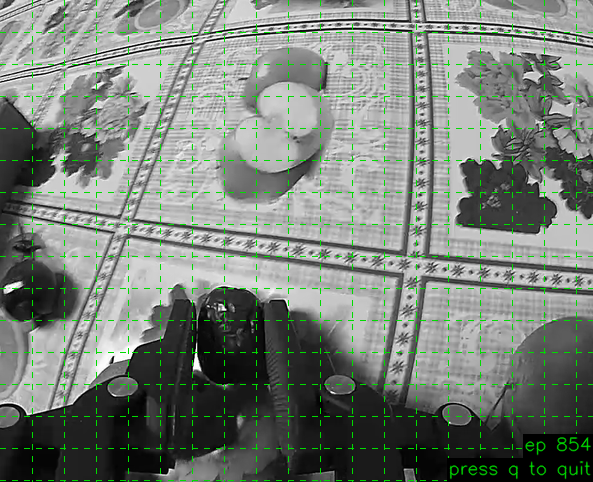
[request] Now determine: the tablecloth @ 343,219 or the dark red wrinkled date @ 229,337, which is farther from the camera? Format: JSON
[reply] {"result": "tablecloth"}
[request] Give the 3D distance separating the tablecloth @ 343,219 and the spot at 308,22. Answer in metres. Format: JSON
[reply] {"result_m": 0.119}
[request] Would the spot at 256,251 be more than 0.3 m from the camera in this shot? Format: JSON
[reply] {"result": false}
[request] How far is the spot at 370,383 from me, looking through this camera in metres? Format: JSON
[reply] {"result_m": 0.117}
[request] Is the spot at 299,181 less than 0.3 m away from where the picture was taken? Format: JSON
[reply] {"result": true}
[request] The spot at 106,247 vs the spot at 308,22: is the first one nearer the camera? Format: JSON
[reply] {"result": true}
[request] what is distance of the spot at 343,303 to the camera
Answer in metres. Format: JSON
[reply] {"result_m": 0.129}
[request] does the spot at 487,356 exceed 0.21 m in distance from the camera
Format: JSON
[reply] {"result": false}
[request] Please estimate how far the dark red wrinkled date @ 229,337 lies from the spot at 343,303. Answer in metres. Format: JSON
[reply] {"result_m": 0.039}
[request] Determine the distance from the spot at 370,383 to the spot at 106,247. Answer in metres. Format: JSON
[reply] {"result_m": 0.124}
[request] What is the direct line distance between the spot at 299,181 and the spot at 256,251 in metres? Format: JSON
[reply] {"result_m": 0.032}
